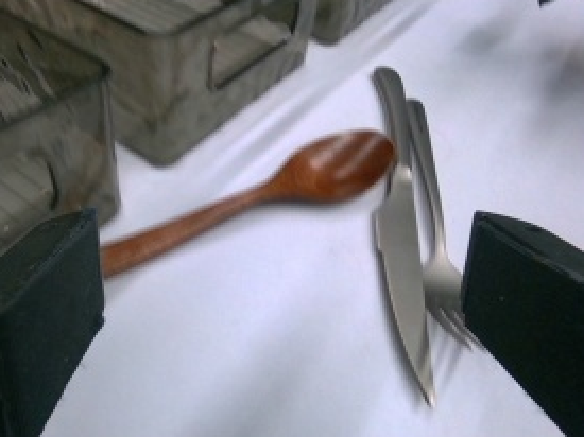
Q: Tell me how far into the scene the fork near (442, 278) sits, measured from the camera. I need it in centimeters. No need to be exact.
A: Roughly 22 centimeters.
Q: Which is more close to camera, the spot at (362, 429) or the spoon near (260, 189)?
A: The spot at (362, 429), it seems.
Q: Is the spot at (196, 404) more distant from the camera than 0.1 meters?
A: Yes.
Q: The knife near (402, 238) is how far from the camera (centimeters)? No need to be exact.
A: I'd say 23 centimeters.
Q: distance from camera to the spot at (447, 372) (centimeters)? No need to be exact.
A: It's about 20 centimeters away.
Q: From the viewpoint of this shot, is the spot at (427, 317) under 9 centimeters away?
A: No.
